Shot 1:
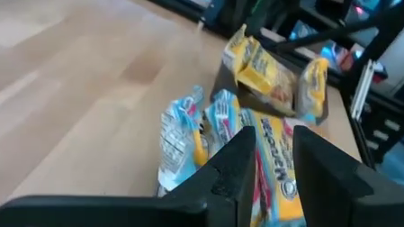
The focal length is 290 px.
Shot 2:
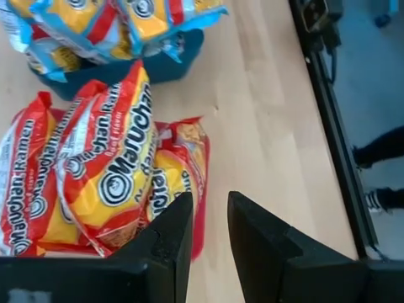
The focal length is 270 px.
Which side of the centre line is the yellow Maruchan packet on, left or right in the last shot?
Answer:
left
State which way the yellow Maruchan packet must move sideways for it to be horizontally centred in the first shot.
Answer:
left
